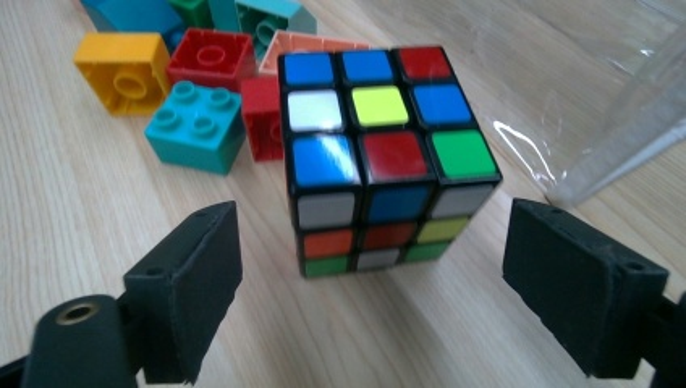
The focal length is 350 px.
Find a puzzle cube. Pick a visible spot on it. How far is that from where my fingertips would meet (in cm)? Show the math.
Where the fingertips would meet: at (370, 214), depth ≈ 11.2 cm
Puzzle cube: at (381, 154), depth ≈ 9.1 cm
Forward = object depth - fingertip depth = 9.1 - 11.2 = -2.1 cm
Right of the fingertips ≈ 0.1 cm
Down from the fingertips ≈ -1.7 cm
Straight-line distance = √(forward² + right² + down²) = √((-2.1)² + 0.1² + (-1.7)²) = 2.7 cm
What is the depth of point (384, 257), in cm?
12.6
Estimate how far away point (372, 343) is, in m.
0.121
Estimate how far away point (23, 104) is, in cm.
17.0
